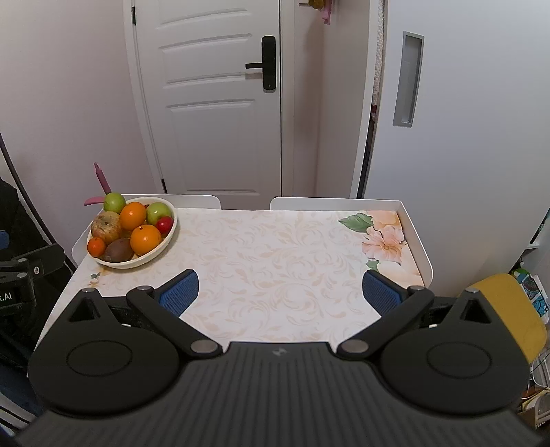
**What is the depth value of the spot at pixel <275, 207>?**
520 mm

**Depth to the white door at <213, 103>, please.**
1220 mm

**In the actual world, the kiwi at <119, 250> is how far from the white door at <213, 103>?**
1052 mm

**So how far is the wrinkled brownish apple at <107, 227> from the small tangerine at <96, 247>?**
46 mm

**How far from the camera would you say the cream bowl at <162, 246> is?**
406 mm

**Find the distance between the small red fruit at <164, 225> and the cream bowl at <162, 246>.**
47 mm

